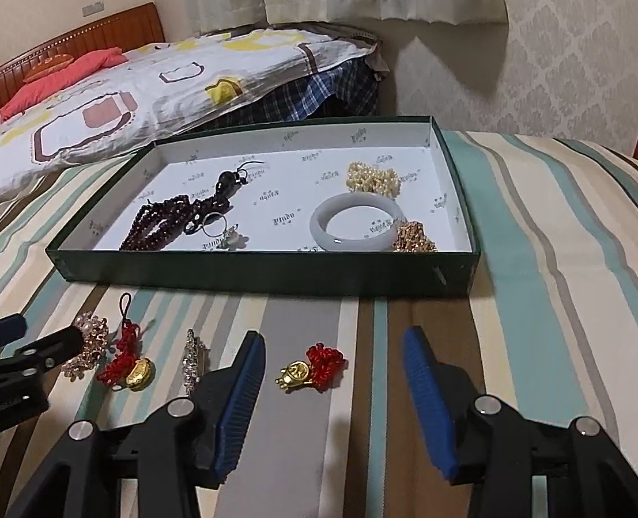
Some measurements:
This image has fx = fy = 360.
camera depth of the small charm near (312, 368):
0.174 metres
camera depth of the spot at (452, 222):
0.243 metres
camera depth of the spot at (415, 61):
0.801 metres
